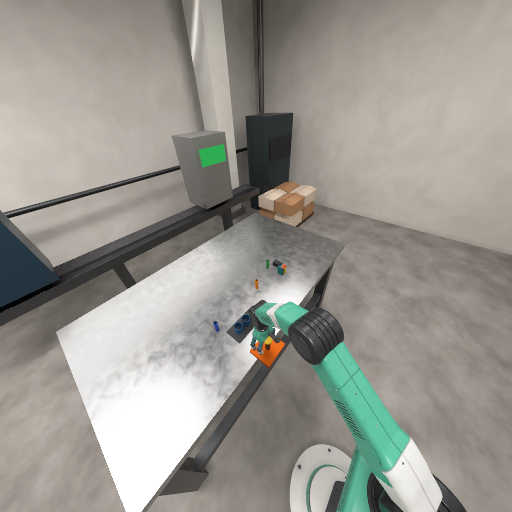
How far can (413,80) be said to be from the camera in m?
2.373

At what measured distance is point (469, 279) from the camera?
2305 millimetres

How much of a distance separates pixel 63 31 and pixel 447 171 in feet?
15.188

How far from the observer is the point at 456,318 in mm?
1920

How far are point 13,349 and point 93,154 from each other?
222.2 cm

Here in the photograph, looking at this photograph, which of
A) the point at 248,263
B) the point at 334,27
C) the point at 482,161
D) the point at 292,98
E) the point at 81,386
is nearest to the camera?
the point at 81,386

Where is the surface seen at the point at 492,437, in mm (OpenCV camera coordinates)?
(1581, 1214, 1258)

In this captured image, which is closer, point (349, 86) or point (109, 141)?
point (109, 141)

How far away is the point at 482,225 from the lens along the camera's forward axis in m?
2.643

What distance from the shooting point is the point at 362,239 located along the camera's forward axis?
119.12 inches

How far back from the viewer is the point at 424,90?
2.358 m

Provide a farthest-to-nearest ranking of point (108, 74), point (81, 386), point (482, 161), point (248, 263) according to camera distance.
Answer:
point (482, 161)
point (108, 74)
point (248, 263)
point (81, 386)

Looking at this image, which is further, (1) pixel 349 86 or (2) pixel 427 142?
(1) pixel 349 86

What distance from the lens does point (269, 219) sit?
6.511ft

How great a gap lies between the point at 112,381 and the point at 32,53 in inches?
113.52

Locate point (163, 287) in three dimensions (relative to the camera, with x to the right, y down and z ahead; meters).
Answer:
(-0.643, 0.219, 1.308)

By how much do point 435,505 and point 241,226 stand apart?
5.874ft

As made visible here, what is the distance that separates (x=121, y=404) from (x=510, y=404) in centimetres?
255.7

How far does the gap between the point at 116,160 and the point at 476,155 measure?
180.39 inches

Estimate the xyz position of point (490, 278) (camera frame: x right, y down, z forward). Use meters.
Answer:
(2.872, 0.276, 2.304)

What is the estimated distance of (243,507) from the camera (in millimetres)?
1082

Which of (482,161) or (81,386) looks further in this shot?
(482,161)

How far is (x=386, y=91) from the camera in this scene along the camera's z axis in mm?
2569
